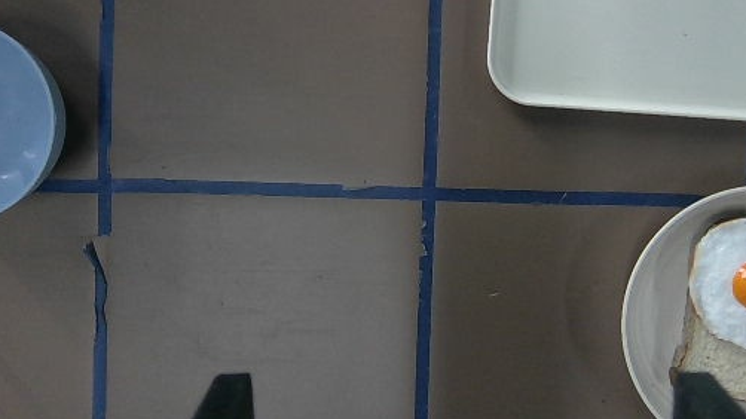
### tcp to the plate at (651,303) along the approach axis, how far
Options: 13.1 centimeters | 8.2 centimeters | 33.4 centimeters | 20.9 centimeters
33.4 centimeters

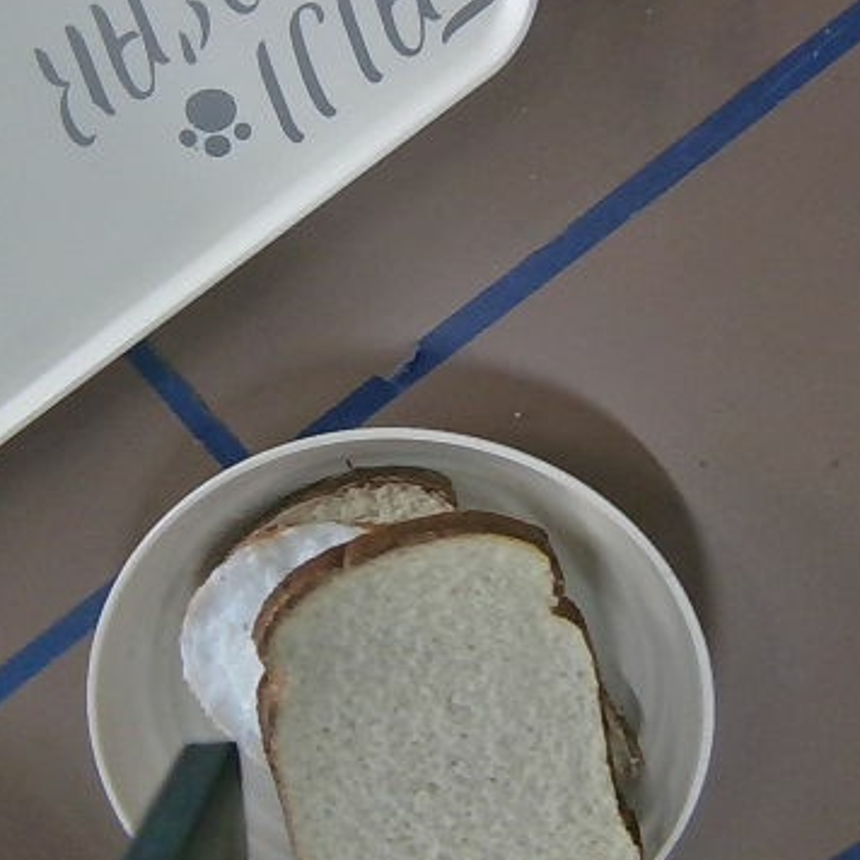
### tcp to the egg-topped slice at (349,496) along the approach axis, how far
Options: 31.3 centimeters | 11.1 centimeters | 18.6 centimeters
18.6 centimeters

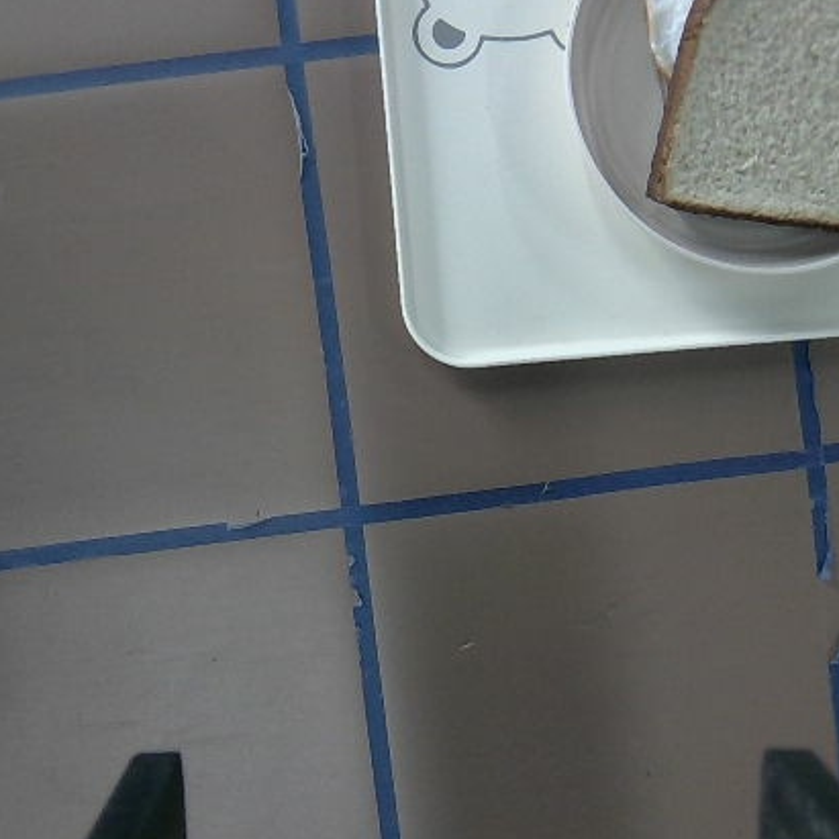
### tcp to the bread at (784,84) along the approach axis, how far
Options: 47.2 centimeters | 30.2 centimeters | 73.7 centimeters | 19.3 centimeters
30.2 centimeters

